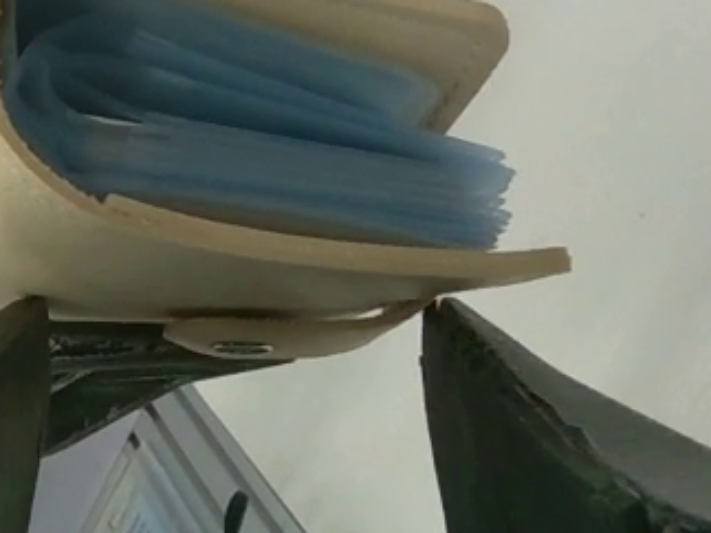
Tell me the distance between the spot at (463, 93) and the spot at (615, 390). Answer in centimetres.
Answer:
35.7
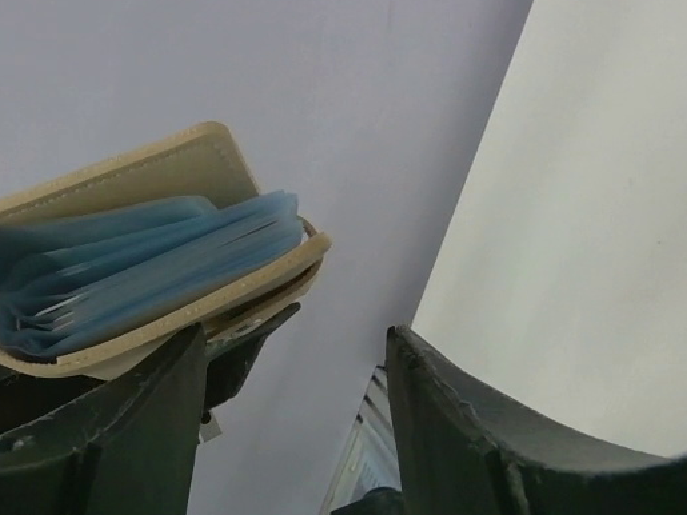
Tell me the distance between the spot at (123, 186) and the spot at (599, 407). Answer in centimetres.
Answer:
43.0
